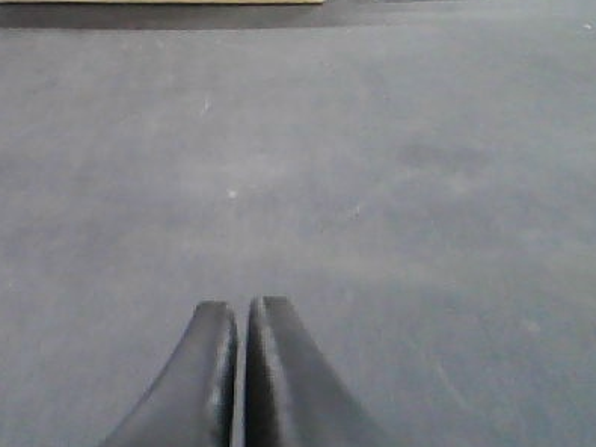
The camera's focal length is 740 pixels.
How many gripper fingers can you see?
Two fingers
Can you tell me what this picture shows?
A dark gripper points out over a mostly bare, scuffed grey surface, with a yellowish strip along the far edge.
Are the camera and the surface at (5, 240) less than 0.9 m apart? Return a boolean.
true
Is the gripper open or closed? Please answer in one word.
Closed
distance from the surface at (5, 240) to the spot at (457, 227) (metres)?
roughly 0.26 m
